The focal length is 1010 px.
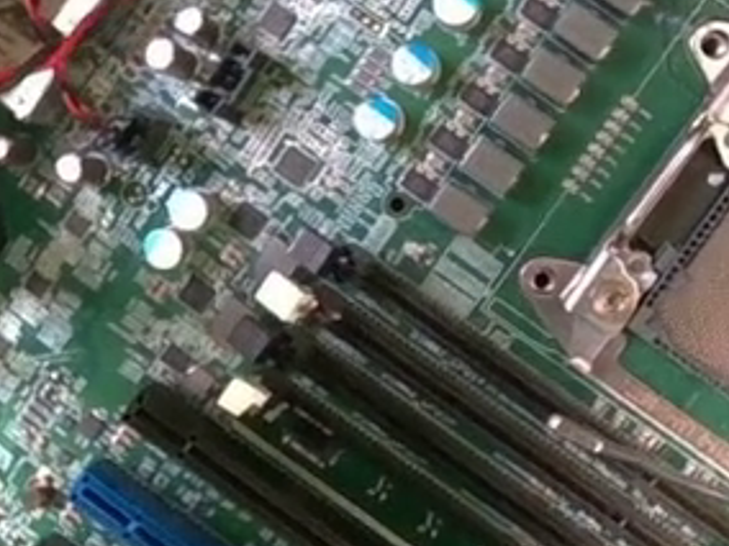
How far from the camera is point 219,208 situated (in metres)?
0.209

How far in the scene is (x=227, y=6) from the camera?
20.5 cm

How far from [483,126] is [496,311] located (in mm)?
37

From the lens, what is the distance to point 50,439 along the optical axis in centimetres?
21.9

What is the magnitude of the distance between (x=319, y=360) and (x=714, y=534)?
85 millimetres

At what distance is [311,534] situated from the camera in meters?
0.202

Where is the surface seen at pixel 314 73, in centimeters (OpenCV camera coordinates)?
(-1.0, -4.0, 20.4)

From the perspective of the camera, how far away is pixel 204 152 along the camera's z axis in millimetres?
208

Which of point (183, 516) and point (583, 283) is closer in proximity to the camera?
point (583, 283)

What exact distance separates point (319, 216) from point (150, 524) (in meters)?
0.071

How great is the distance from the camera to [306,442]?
187 mm

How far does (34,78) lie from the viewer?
7.72 inches

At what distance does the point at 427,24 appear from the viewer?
0.199 metres

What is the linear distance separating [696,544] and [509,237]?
7.3 cm

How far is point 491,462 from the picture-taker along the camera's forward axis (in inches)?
8.02

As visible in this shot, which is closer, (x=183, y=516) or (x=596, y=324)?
(x=596, y=324)

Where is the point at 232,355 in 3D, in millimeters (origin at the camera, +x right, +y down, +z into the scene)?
(-27, 17, 211)

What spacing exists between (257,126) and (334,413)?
0.061 metres

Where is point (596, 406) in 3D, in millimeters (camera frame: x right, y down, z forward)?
(47, 27, 201)

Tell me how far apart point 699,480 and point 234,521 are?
96 millimetres
